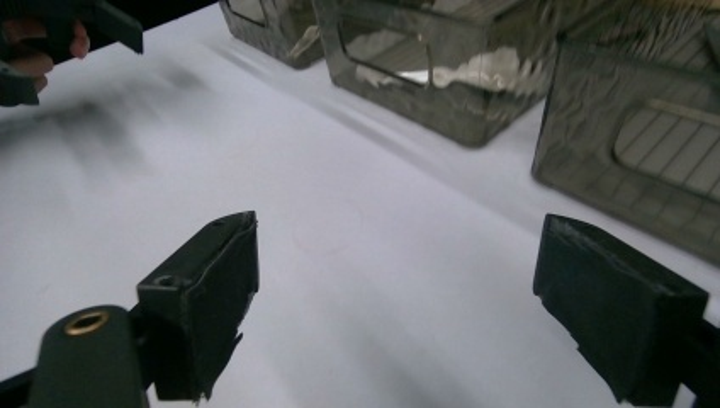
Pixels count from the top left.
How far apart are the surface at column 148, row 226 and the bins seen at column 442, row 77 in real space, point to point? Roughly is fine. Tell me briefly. Approximately 0.20 m.
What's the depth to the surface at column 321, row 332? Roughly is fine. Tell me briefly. I'd say 0.16 m.
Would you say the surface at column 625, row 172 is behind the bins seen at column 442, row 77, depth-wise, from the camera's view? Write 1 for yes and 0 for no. 0
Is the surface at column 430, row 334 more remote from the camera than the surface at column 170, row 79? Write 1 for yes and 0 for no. 0
